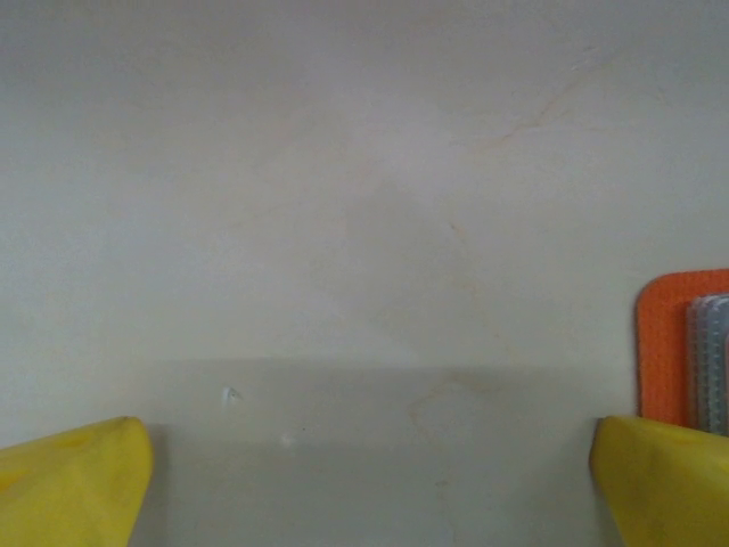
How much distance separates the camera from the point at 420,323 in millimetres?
94

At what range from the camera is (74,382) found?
0.336ft

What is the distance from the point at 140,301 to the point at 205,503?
49mm

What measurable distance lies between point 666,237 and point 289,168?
7.7 centimetres

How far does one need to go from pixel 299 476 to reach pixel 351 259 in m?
0.050

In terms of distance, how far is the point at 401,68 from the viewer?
3.49 inches

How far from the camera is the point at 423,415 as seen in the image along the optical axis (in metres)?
0.095

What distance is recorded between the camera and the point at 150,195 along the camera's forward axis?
0.315 feet

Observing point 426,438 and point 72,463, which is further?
point 426,438

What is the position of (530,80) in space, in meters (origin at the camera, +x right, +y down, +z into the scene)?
(0.032, -0.037, 0.087)

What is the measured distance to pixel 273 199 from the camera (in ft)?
0.307

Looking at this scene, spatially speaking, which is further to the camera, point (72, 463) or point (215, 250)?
point (215, 250)

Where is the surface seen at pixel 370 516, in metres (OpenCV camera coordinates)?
(0.001, 0.054, 0.099)

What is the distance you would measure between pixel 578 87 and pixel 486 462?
7.8 centimetres

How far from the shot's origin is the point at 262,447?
0.100 m

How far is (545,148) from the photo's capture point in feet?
0.288

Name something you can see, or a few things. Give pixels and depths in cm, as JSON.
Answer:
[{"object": "holder", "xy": [712, 353], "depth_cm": 8.6}]
